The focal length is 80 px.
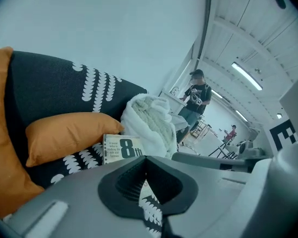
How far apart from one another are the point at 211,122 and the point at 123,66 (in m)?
5.572

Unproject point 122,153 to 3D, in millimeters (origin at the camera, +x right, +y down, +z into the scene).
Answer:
(-99, 129, 283)

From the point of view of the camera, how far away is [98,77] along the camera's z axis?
32.5cm

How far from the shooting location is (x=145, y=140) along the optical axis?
0.385m

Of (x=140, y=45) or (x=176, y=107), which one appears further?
(x=176, y=107)

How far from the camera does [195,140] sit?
291.3 cm

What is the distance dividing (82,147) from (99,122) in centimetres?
11.4

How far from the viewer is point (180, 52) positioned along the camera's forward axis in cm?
103.5

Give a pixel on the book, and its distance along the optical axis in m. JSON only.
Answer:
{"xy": [121, 147], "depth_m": 0.296}

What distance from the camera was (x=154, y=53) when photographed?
2.048 feet

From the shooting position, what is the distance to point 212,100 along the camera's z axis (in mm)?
4242

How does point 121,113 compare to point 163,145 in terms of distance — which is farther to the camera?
point 121,113

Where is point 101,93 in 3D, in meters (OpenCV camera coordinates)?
(-0.239, -0.132, 0.370)

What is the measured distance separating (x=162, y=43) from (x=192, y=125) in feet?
4.265

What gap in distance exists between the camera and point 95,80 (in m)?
0.314

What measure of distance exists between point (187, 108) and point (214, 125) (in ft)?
14.462

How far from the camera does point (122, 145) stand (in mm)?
306

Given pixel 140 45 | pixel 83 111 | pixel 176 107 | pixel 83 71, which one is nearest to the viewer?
pixel 83 71
